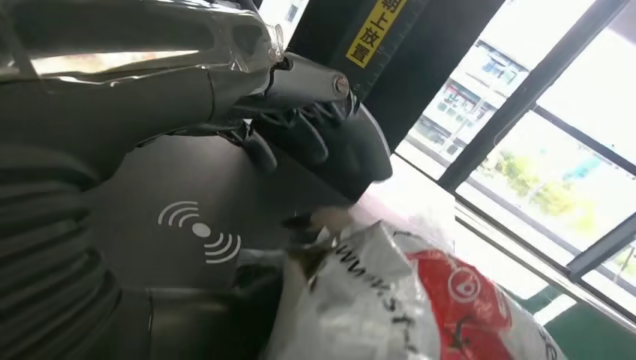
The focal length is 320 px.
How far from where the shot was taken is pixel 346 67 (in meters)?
0.31

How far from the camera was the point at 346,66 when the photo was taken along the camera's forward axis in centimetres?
31.0
